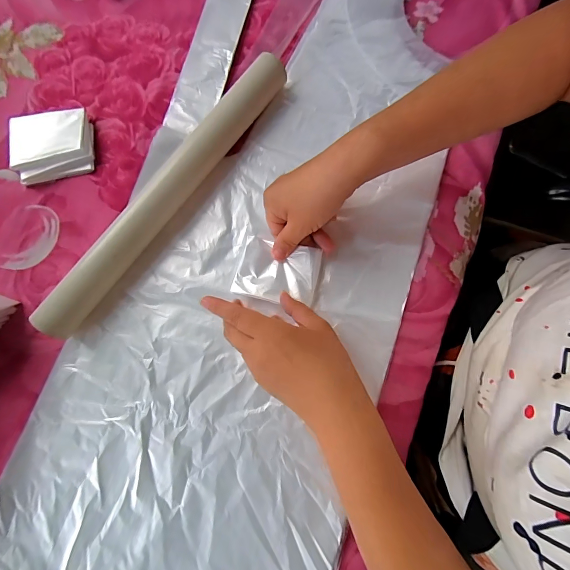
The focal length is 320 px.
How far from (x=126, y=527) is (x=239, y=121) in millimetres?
405

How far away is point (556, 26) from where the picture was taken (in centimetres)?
22.3

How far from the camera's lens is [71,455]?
304 millimetres

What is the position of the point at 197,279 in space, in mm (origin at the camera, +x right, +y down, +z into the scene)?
(-91, -6, 327)

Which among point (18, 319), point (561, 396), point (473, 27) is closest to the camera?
point (561, 396)

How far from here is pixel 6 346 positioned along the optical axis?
0.32 m

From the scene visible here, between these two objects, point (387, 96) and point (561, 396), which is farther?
point (387, 96)

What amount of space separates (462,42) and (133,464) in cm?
57.0

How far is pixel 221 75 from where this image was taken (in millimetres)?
359

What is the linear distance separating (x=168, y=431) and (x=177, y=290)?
0.14 metres

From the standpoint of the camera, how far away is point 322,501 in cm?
29.7

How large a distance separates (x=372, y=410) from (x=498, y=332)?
0.468ft

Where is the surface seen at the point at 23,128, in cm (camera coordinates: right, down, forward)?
(-29.1, -17.4, 33.8)

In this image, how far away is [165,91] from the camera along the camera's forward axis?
1.186ft

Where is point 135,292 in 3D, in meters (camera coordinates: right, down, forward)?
(-0.156, 0.007, 0.328)

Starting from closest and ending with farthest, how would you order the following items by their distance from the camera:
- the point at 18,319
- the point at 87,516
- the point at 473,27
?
1. the point at 87,516
2. the point at 18,319
3. the point at 473,27

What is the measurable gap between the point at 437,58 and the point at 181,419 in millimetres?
475

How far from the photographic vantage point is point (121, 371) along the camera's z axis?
1.041ft

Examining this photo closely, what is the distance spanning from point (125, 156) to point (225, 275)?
0.18 m

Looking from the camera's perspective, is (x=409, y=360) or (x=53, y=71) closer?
(x=409, y=360)

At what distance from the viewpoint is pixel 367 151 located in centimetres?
24.5

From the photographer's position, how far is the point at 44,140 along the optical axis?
0.34 meters
